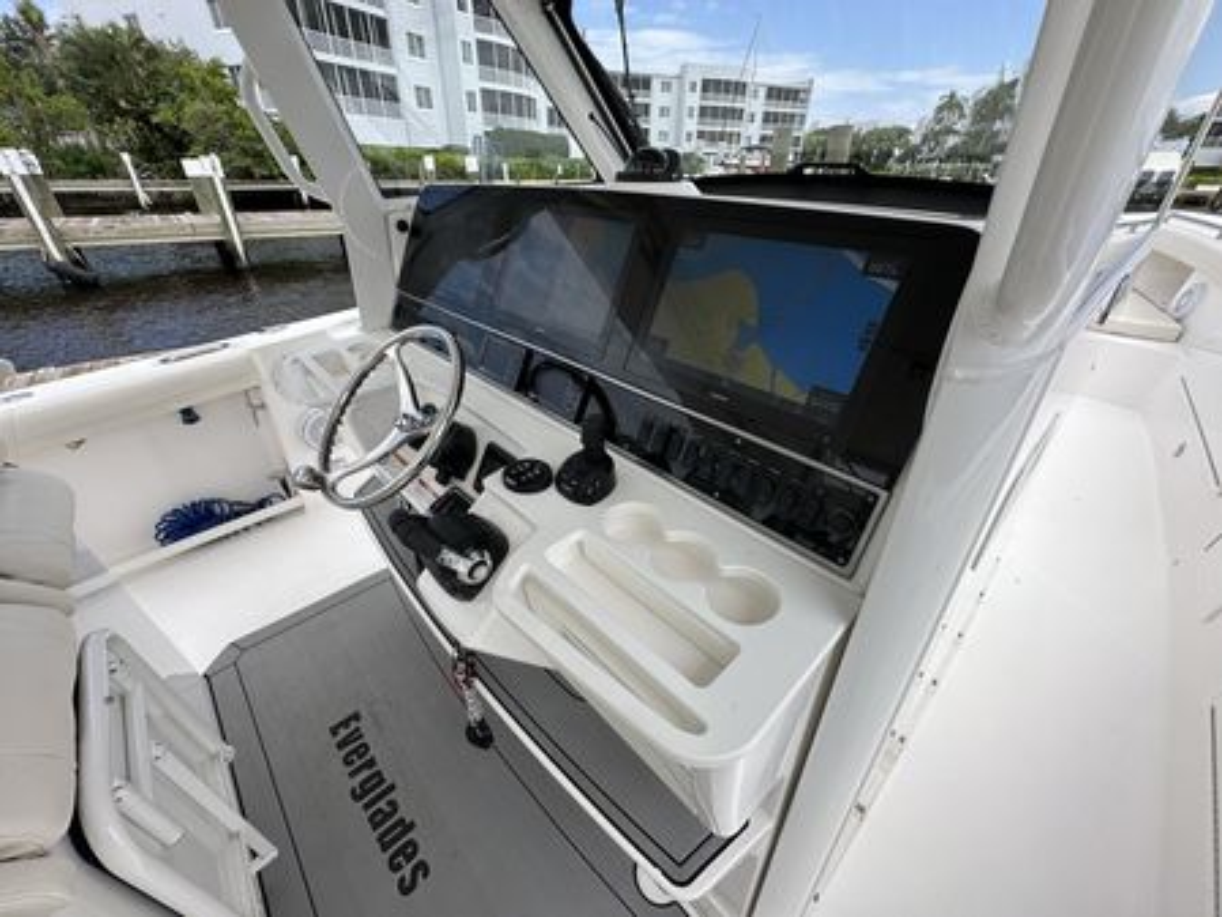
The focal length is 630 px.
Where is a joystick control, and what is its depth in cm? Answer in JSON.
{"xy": [589, 466], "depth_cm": 104.8}
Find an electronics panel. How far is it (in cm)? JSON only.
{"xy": [706, 333], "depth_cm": 107.6}
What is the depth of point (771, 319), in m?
0.995
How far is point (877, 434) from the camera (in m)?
0.851
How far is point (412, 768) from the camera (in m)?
1.582
